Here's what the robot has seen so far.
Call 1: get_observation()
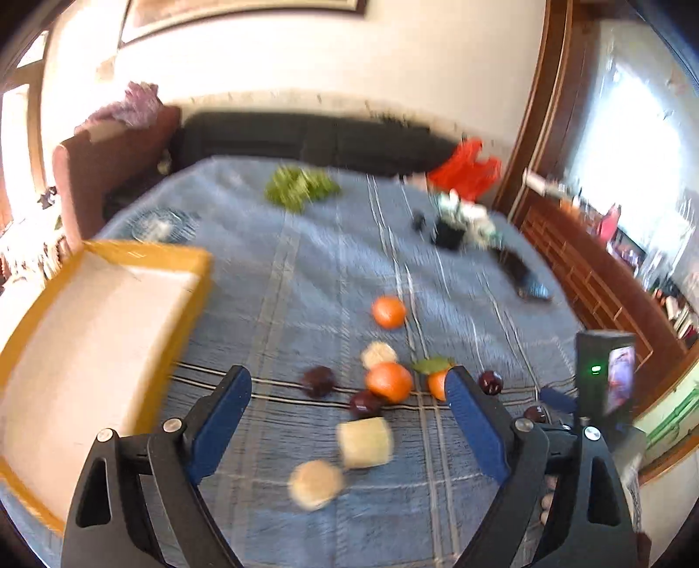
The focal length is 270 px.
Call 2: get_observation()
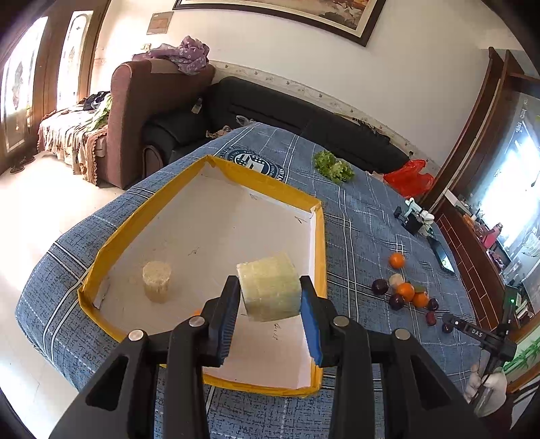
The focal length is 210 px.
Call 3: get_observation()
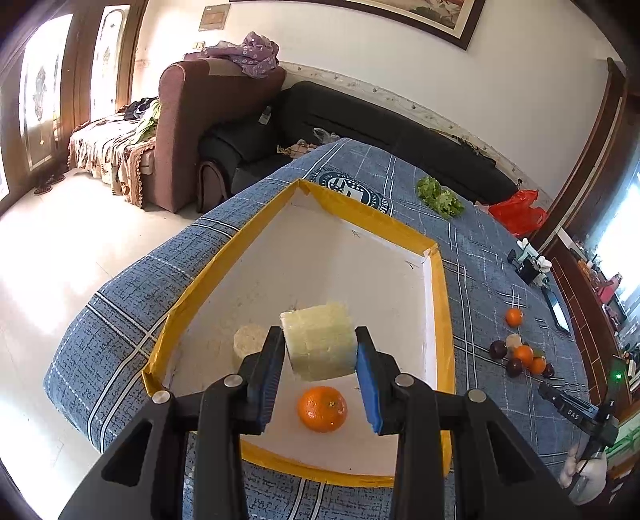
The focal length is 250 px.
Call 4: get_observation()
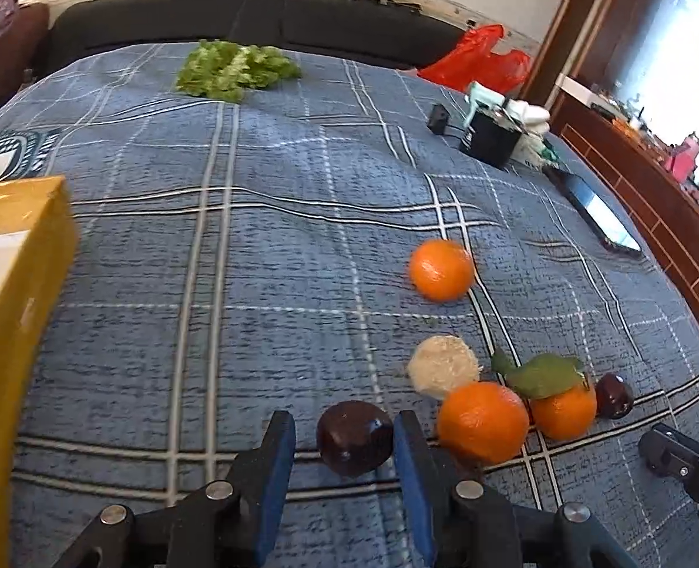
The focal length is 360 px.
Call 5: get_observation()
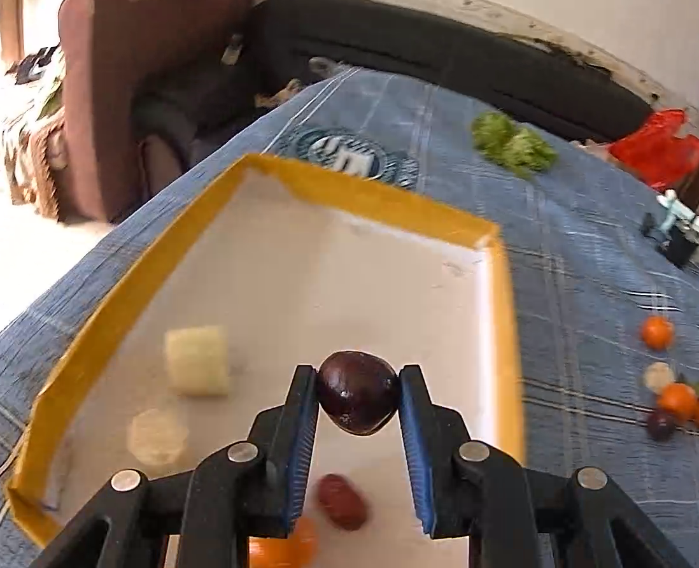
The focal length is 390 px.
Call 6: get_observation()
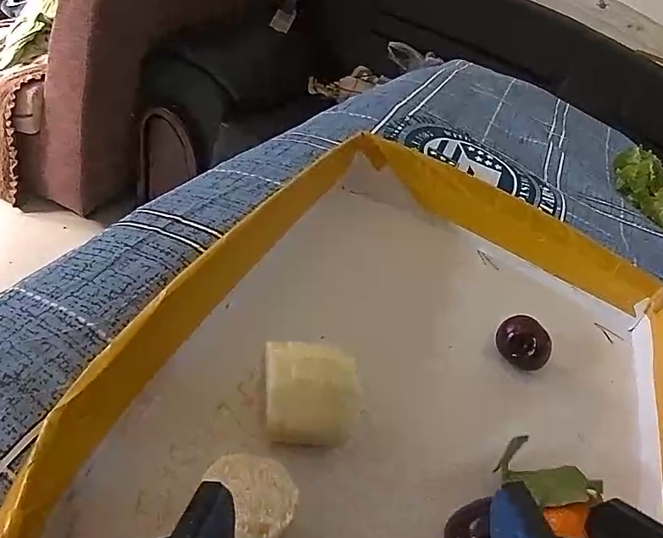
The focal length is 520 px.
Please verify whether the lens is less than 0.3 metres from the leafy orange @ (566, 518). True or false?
true

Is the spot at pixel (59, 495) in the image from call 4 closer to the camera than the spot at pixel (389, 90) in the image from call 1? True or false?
true

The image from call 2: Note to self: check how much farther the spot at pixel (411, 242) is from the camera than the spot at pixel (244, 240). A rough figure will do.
0.18 metres

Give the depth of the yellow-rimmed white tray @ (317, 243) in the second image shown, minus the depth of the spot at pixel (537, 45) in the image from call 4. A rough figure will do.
-1.04 metres

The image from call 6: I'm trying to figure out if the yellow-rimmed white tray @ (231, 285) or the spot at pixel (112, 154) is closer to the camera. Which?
the yellow-rimmed white tray @ (231, 285)

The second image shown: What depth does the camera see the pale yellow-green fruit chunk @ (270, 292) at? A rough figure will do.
0.11 metres

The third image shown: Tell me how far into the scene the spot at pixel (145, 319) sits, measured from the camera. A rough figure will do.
0.16 metres

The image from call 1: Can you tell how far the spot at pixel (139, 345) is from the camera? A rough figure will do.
0.20 metres

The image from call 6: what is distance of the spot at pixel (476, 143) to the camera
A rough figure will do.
0.46 metres

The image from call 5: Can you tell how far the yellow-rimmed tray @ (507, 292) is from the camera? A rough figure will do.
0.25 metres

